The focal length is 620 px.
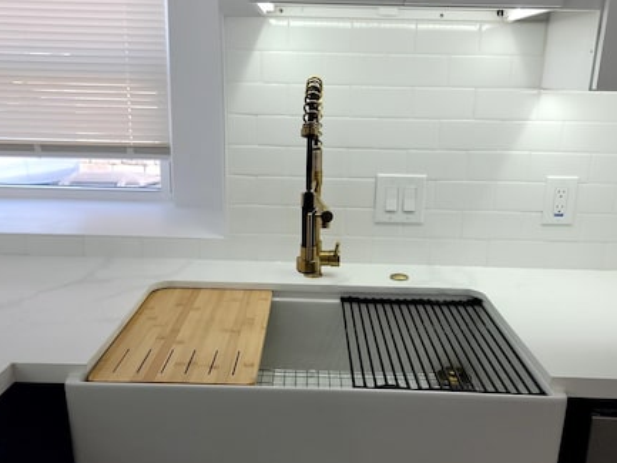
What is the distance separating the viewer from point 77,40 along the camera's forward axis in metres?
1.77

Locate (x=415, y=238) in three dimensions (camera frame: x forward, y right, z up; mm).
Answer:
(1660, 285, -20)

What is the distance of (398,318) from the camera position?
142 centimetres

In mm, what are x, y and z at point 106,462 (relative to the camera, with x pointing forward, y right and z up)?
(1070, -355, -405)

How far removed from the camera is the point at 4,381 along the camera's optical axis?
3.37ft

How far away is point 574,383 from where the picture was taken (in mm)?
1076

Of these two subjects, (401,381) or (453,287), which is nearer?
(401,381)

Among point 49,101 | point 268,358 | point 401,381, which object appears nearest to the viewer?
point 401,381

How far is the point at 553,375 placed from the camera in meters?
1.08

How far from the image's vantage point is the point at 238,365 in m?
1.15

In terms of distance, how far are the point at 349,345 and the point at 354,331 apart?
0.09 m

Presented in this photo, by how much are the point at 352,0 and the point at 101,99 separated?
0.92 metres

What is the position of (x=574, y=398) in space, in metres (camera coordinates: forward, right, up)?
(1.10, 0.48, -0.30)

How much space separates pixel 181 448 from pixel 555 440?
649 mm

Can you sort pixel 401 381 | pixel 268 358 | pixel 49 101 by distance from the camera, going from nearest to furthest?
pixel 401 381, pixel 268 358, pixel 49 101

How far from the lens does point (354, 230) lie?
1.65 meters

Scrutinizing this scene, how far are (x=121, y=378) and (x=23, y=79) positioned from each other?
1.12 meters

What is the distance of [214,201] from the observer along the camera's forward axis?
1.91 m

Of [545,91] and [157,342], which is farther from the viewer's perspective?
[545,91]

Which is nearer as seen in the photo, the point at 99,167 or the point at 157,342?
the point at 157,342

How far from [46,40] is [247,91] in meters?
0.65

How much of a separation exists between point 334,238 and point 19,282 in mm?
786

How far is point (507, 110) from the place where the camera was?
1578mm
